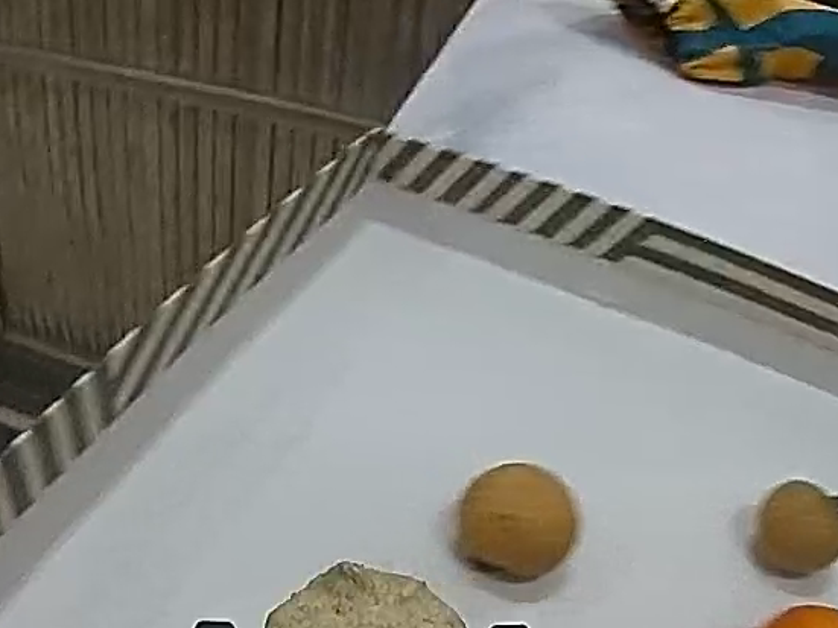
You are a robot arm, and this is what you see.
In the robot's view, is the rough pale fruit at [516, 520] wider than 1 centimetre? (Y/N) Y
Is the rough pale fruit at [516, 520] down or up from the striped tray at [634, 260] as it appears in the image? down
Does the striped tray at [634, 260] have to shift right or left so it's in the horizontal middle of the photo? left
